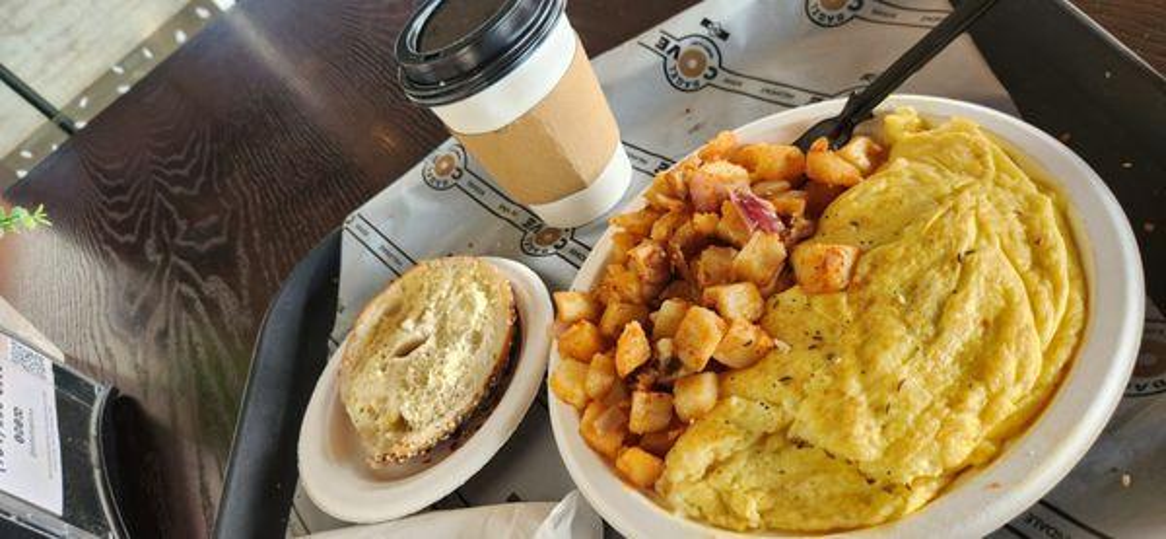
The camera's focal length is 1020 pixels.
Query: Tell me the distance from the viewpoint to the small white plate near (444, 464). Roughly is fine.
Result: approximately 49 centimeters
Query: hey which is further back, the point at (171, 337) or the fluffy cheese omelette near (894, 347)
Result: the point at (171, 337)
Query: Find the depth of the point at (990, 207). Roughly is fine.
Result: approximately 39 centimeters
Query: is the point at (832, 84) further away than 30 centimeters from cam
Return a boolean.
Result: true
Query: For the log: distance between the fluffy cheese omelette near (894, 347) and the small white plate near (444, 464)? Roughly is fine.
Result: approximately 23 centimeters
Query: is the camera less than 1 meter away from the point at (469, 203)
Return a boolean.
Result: true
